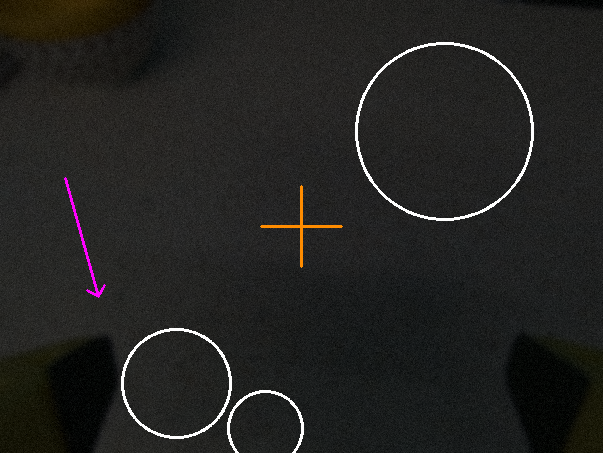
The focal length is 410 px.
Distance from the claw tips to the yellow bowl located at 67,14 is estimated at 24.4 cm.
